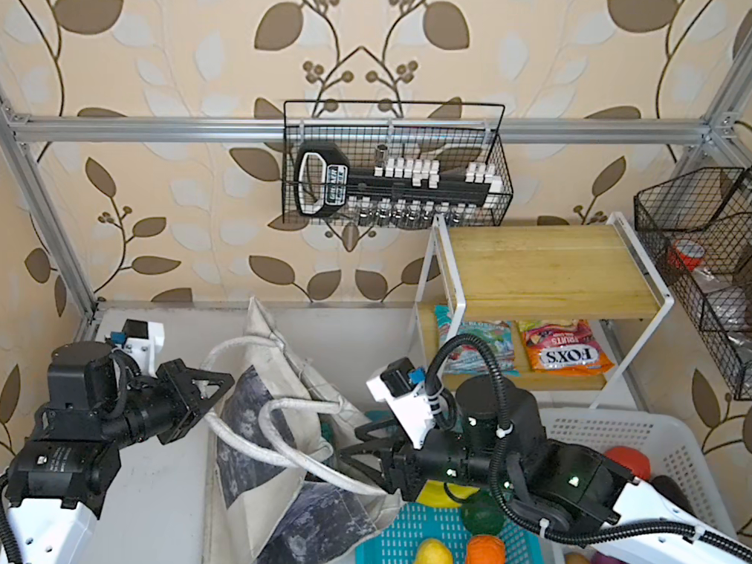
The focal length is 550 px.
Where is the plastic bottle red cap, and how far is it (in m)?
(721, 295), 0.715 m
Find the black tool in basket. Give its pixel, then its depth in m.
(325, 184), 0.854 m
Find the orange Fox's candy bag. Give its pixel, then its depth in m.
(556, 348), 0.906 m
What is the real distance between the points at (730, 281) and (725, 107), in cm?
29.1
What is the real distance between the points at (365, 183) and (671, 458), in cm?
68.7
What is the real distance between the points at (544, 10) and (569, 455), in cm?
68.2
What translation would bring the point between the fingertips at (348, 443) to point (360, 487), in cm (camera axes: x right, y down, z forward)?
1.6, 5.4, 0.7
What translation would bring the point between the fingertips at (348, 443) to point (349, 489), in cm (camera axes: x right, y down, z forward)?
0.2, 5.7, 0.7
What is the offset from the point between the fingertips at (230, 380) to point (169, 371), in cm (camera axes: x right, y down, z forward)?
-5.3, -1.3, -9.3
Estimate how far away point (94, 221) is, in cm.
109.7
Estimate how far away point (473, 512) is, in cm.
86.8
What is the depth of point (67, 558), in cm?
46.4
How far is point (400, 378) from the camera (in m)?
0.567
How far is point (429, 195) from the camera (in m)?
0.844
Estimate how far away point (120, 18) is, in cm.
81.9
